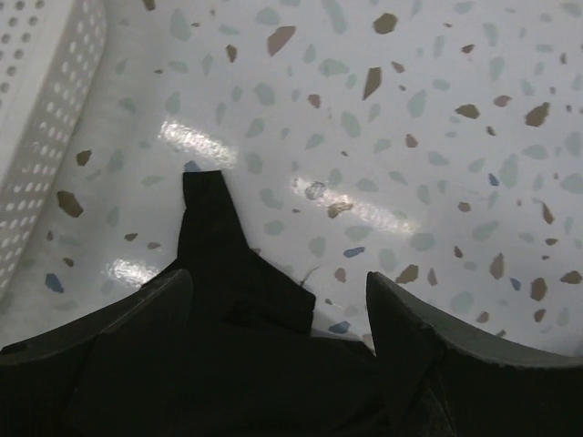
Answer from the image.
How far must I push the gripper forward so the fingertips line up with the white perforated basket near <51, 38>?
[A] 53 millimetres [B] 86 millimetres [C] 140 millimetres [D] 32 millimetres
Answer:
B
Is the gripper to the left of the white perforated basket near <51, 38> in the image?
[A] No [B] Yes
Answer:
A
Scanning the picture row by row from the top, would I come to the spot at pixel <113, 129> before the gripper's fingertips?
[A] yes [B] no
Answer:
A
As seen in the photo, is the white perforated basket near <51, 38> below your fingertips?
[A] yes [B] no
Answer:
B
